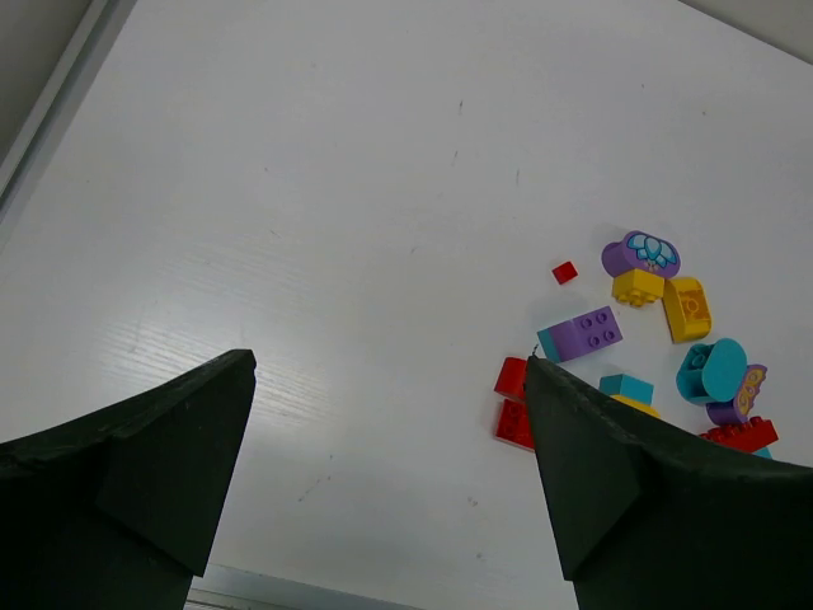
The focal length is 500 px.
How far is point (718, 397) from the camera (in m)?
0.44
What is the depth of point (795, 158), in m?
0.58
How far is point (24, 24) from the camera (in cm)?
39.7
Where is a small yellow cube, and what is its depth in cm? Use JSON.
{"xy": [637, 286], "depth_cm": 44.3}
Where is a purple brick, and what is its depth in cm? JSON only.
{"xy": [642, 250], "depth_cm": 45.3}
